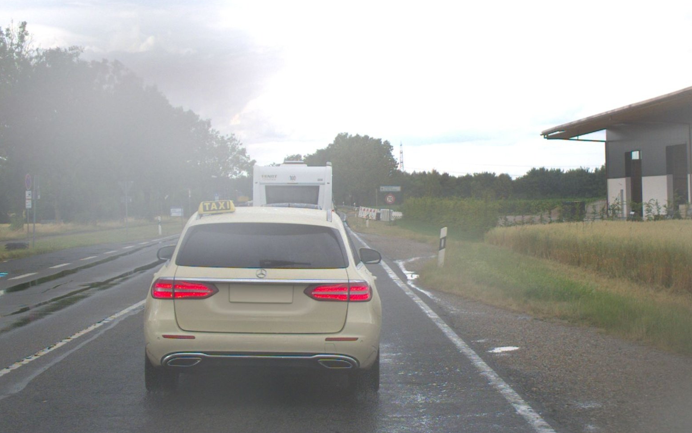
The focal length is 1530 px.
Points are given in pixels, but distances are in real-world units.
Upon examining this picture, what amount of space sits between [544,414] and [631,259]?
77.5 ft

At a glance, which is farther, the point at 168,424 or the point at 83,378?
the point at 83,378

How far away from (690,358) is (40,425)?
26.0 ft

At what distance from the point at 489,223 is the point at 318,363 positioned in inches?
2354

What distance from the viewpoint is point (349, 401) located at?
1095cm

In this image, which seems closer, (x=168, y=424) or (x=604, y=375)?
(x=168, y=424)

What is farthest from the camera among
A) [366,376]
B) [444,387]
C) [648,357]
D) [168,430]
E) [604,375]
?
[648,357]

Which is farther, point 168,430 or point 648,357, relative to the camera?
point 648,357

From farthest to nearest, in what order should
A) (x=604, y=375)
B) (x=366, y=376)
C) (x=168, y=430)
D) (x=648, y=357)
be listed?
(x=648, y=357), (x=604, y=375), (x=366, y=376), (x=168, y=430)

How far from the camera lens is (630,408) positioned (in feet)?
39.9

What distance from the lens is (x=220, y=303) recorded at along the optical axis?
1091 centimetres

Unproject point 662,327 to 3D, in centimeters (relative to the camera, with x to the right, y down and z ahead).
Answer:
(369, 128, 1789)

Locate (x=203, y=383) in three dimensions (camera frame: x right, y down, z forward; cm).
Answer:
(-101, 117, 1081)

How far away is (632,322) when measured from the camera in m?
19.5

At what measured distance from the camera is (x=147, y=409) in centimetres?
1074

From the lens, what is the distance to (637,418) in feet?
37.7

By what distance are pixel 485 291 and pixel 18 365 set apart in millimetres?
11674

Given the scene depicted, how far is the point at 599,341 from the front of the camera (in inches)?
702

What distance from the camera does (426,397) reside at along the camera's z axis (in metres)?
12.0

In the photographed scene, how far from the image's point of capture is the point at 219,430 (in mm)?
10548

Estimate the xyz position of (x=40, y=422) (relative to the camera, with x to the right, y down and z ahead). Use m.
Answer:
(-2.08, 1.39, 10.38)

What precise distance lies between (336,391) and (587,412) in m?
2.36

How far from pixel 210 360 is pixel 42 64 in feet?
227
